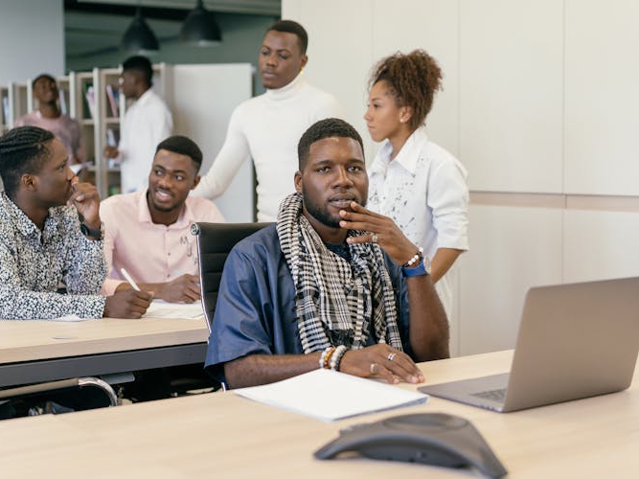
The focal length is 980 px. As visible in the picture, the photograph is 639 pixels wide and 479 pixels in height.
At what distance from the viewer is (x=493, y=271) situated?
5.00 m

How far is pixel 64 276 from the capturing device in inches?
139

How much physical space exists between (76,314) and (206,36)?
27.1ft

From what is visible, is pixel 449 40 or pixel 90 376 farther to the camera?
pixel 449 40

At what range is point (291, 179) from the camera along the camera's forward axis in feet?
15.0

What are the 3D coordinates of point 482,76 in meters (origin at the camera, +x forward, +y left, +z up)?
(4.95, -0.82, 0.82)

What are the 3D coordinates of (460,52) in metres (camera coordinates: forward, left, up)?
(5.08, -0.73, 0.97)

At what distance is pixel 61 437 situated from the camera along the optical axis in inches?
65.1

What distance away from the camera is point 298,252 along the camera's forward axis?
2.45 m

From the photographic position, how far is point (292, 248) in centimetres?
245

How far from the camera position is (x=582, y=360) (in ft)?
6.15

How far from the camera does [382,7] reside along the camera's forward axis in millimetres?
5606

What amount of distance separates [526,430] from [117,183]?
795 centimetres

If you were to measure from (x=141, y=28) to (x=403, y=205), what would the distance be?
8.64 m

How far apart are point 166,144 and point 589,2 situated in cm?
196

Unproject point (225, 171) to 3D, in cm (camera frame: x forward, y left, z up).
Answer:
(481, 46, 34)

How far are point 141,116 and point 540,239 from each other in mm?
4479

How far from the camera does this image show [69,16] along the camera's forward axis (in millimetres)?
13482

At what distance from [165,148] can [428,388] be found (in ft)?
7.71

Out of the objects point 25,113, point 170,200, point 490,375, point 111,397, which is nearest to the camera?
point 490,375

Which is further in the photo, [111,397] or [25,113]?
[25,113]

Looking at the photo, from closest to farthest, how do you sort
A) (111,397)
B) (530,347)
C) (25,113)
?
(530,347) < (111,397) < (25,113)

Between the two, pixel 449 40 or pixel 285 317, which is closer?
pixel 285 317
